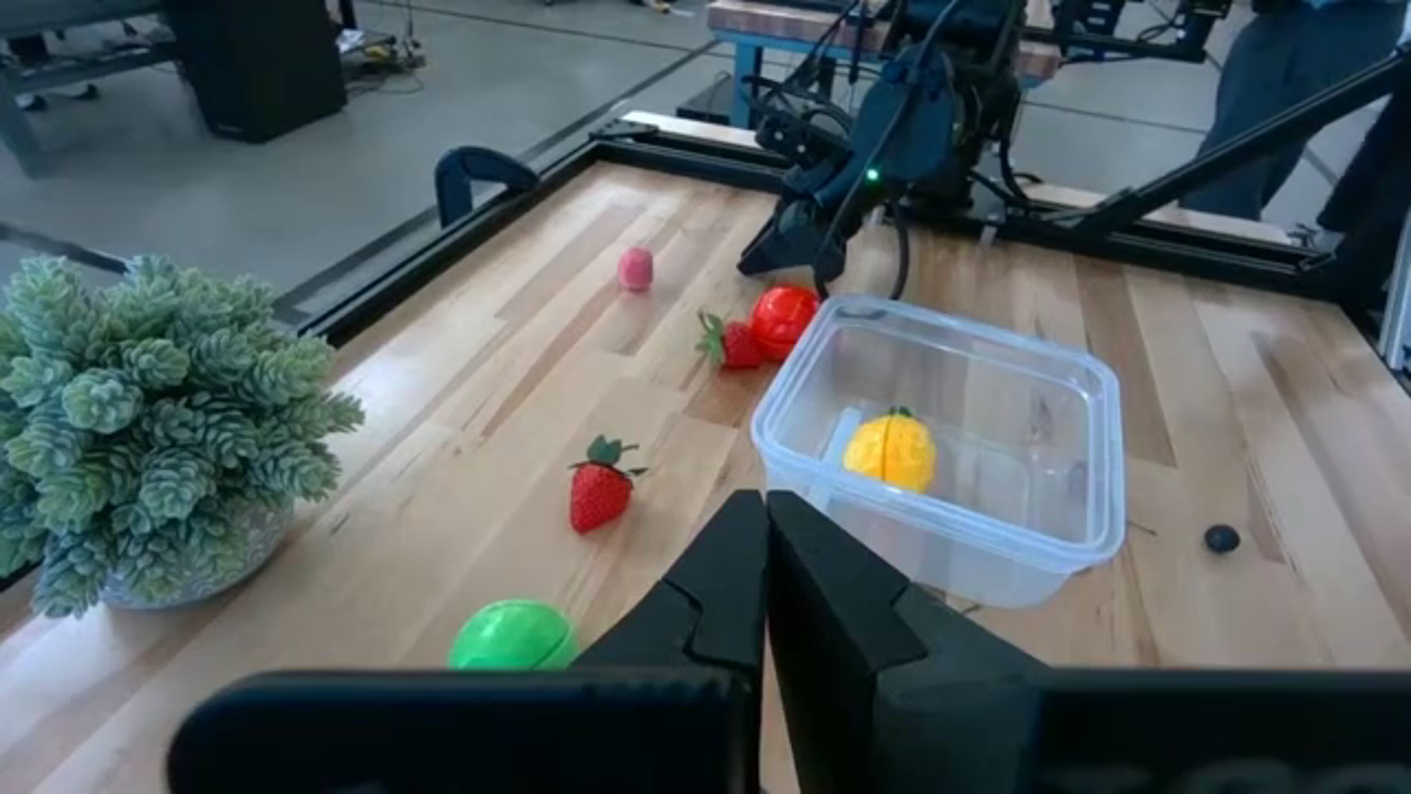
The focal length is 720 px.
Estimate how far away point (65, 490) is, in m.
0.23
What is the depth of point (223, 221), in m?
2.49
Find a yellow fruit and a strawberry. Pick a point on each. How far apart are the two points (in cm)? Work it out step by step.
Yellow fruit: pixel (889, 455), depth: about 37.8 cm
Strawberry: pixel (600, 497), depth: about 36.5 cm
Offset across the image: about 15.2 cm
Depth offset = 37.8 - 36.5 = 1.3 cm
Distance = sqrt(offset across the image^2 + depth offset^2) = sqrt(15.2^2 + 1.3^2) = 15.3 cm
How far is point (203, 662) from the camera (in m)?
0.30
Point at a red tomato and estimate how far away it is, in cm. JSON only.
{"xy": [785, 307], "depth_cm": 48.8}
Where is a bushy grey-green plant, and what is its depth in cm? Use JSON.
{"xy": [168, 409], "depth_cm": 25.6}
